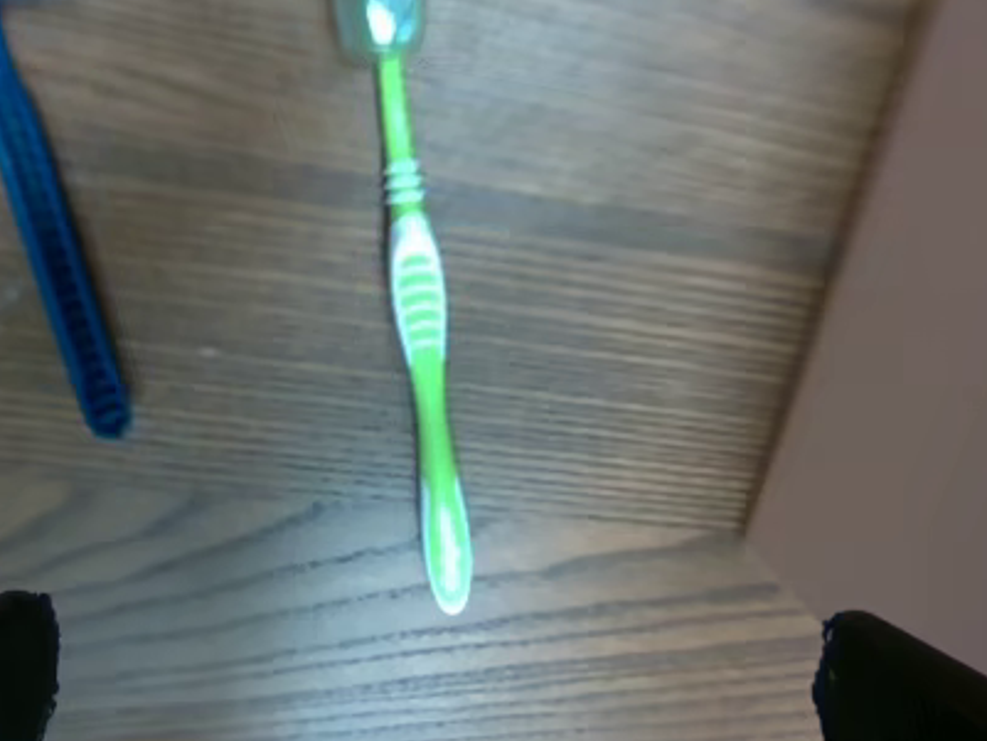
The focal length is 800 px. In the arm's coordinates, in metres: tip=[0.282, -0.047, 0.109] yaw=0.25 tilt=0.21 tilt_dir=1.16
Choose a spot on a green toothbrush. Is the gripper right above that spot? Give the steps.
Green toothbrush: pixel (412, 304)
Where the gripper would land: (372, 350)
Offset right in the image: about 0.010 m
Offset up in the image: about 0.014 m
Image right, in the arm's axes = (cos(yaw), sin(yaw)) = (cos(0.25), sin(0.25)) = (0.969, 0.247)
Image up, in the arm's axes = (-sin(yaw), cos(yaw)) = (-0.247, 0.969)
Move = offset right * image right + offset up * image up = 0.010 * (0.969, 0.247) + 0.014 * (-0.247, 0.969) = (0.006, 0.016) m
Goal = tip + move = (0.282, -0.047) + (0.006, 0.016) = (0.288, -0.031) m
Length of the move = sqrt(0.006^2 + 0.016^2) = 0.017 m
Lined up (within 0.02 m)? 0.017 < 0.02, so yes
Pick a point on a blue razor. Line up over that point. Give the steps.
Blue razor: pixel (38, 205)
Where the gripper would land: (372, 350)
Offset right in the image: about -0.077 m
Offset up in the image: about 0.039 m
Image right, in the arm's axes = (cos(yaw), sin(yaw)) = (cos(0.25), sin(0.25)) = (0.969, 0.247)
Image up, in the arm's axes = (-sin(yaw), cos(yaw)) = (-0.247, 0.969)
Move = offset right * image right + offset up * image up = -0.077 * (0.969, 0.247) + 0.039 * (-0.247, 0.969) = (-0.084, 0.019) m
Goal = tip + move = (0.282, -0.047) + (-0.084, 0.019) = (0.198, -0.028) m
Length of the move = sqrt((-0.084)^2 + 0.019^2) = 0.086 m
Lined up before the move (within 0.02 m)? 0.086 >= 0.02, so no
